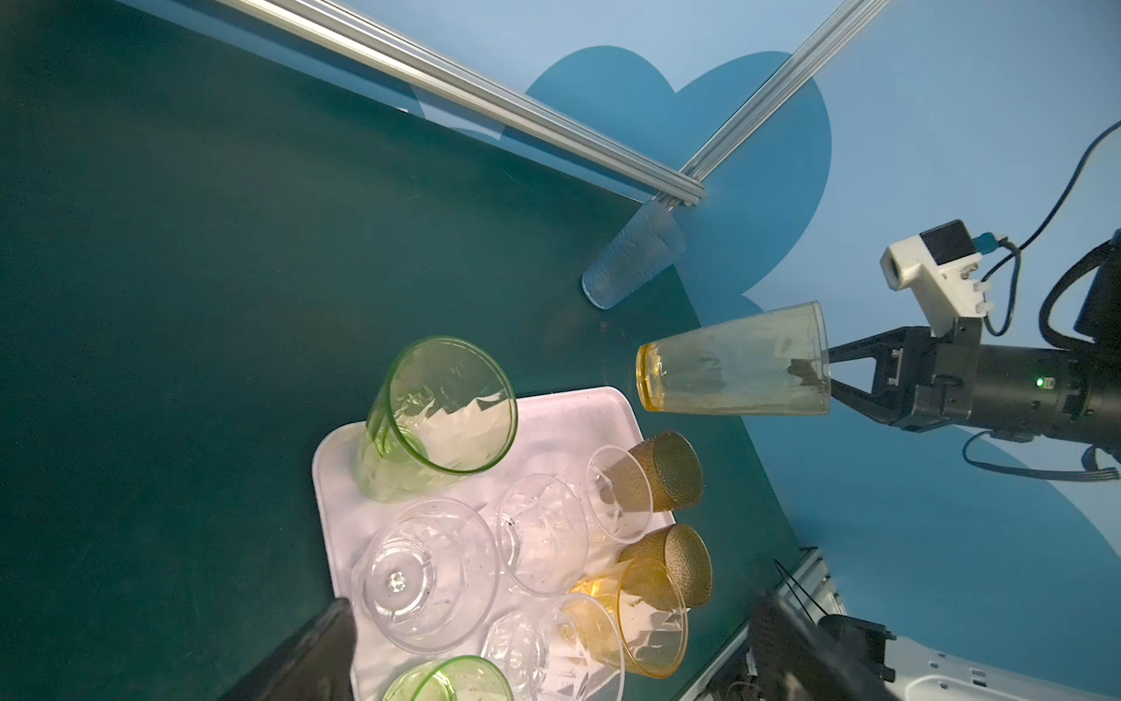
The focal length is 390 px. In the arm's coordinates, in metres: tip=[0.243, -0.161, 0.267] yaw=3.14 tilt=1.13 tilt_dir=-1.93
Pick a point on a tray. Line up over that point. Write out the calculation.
Tray: pixel (570, 422)
Going straight down, the gripper lands at: (336, 617)
Error right in the image ≈ 0.205 m
Error up in the image ≈ 0.188 m
Image right, in the arm's axes = (cos(yaw), sin(yaw)) = (cos(3.14), sin(3.14)) = (-1.000, 0.002)
Image up, in the arm's axes = (-sin(yaw), cos(yaw)) = (-0.002, -1.000)
Move = error right × image right + error up × image up = 0.205 × (-1.000, 0.002) + 0.188 × (-0.002, -1.000) = (-0.205, -0.188) m
Goal = tip + move = (0.243, -0.161) + (-0.205, -0.188) = (0.038, -0.349) m
Length of the move = √((-0.205)² + (-0.188)²) = 0.278 m
Lined up before moving (within 0.02 m)? 0.278 ≥ 0.02, so no
